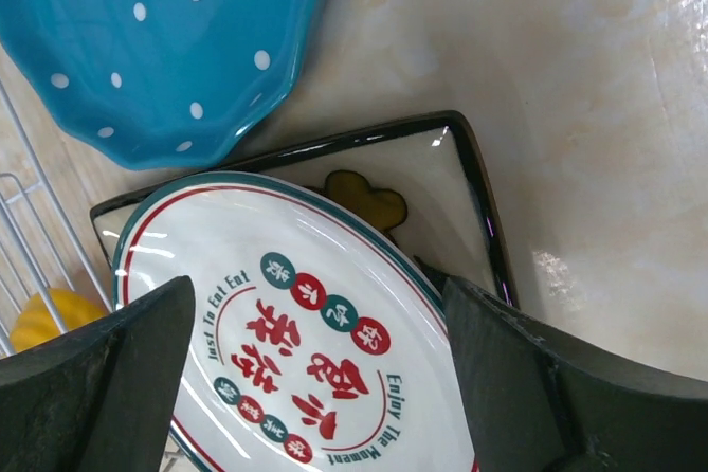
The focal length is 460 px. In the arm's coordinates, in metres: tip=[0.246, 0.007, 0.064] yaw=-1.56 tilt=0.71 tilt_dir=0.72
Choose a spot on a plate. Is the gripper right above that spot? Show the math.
Plate: at (320, 387)
Spot straight below the gripper: (350, 258)
Error right in the picture ≈ -0.021 m
Error up in the picture ≈ -0.079 m
Picture right, in the arm's axes = (cos(yaw), sin(yaw)) = (cos(-1.56), sin(-1.56)) = (0.011, -1.000)
Picture up, in the arm's axes = (-sin(yaw), cos(yaw)) = (1.000, 0.011)
Move = error right × picture right + error up × picture up = -0.021 × (0.011, -1.000) + (-0.079) × (1.000, 0.011) = (-0.079, 0.020) m
New position = tip + move = (0.246, 0.007) + (-0.079, 0.020) = (0.167, 0.027) m
Length of the move = √((-0.079)² + 0.020²) = 0.081 m
Lined up (within 0.02 m)? 0.081 ≥ 0.02, so no
